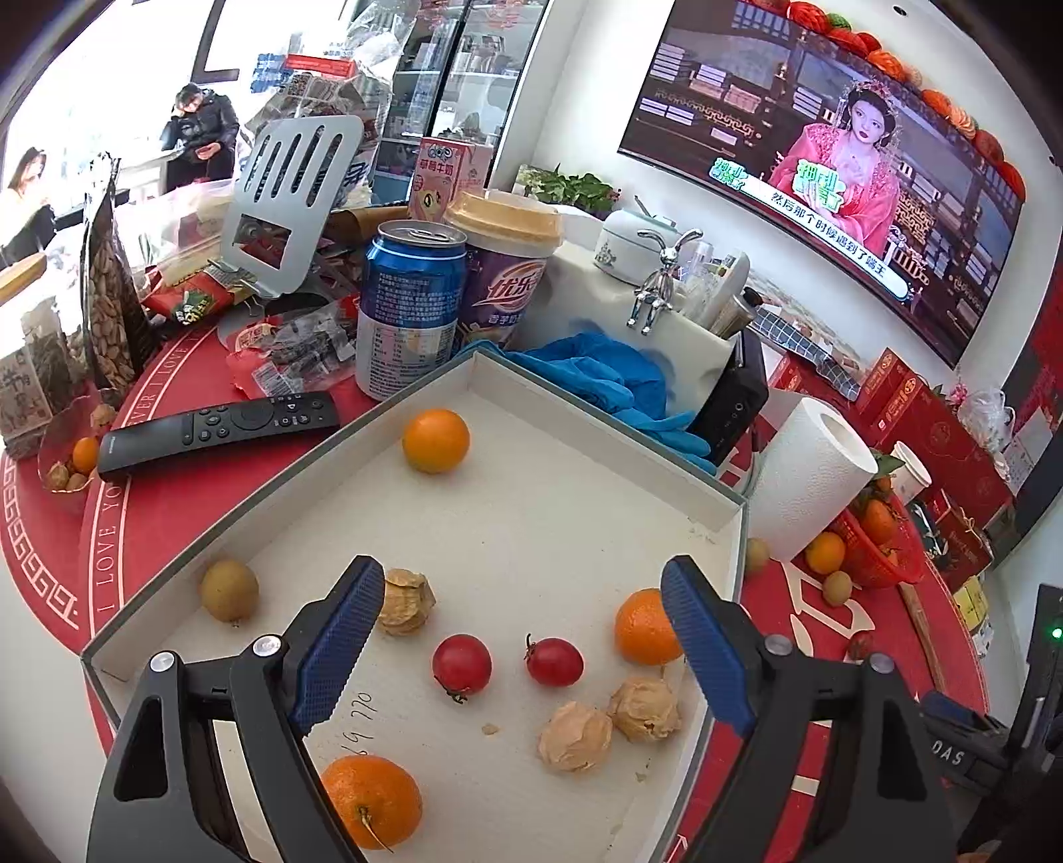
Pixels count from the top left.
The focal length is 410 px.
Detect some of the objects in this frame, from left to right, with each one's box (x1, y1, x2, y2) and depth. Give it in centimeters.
1. white shallow tray: [83, 354, 747, 863]; 22.9 cm
2. blue soda can: [355, 220, 466, 400]; 20.0 cm
3. dried physalis fruit: [378, 569, 436, 635]; 14.4 cm
4. orange tangerine: [402, 409, 470, 474]; 20.7 cm
5. red cherry tomato: [432, 634, 492, 703]; 13.4 cm
6. blue glove: [462, 333, 716, 475]; 27.3 cm
7. red cherry tomato: [525, 634, 584, 687]; 14.5 cm
8. dried physalis fruit: [537, 701, 613, 773]; 12.0 cm
9. dried physalis fruit: [607, 676, 681, 742]; 13.4 cm
10. orange tangerine: [615, 588, 683, 665]; 15.7 cm
11. white paper towel roll: [749, 398, 877, 561]; 21.1 cm

